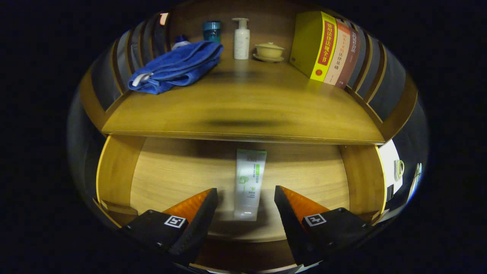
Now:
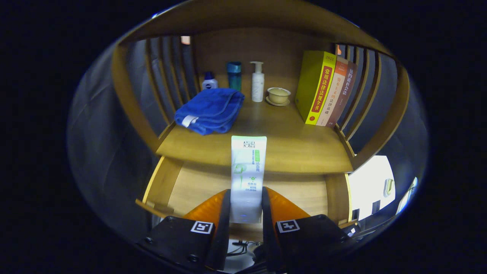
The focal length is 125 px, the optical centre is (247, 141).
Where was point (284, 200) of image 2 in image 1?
on the gripper
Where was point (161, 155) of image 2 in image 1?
moved
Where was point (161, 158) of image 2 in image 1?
moved
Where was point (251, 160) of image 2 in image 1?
moved
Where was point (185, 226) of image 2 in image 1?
on the gripper
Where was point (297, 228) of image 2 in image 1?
on the gripper
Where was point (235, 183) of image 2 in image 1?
moved
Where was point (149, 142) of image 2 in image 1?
moved
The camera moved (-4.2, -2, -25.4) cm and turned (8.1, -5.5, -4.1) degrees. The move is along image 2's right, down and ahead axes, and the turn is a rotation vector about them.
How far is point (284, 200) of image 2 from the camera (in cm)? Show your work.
In image 1: it moves with the camera, so can't triangulate
Depth: about 10.7 cm
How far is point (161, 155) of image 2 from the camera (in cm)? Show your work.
In image 1: it moved, so can't triangulate
Depth: about 30.7 cm
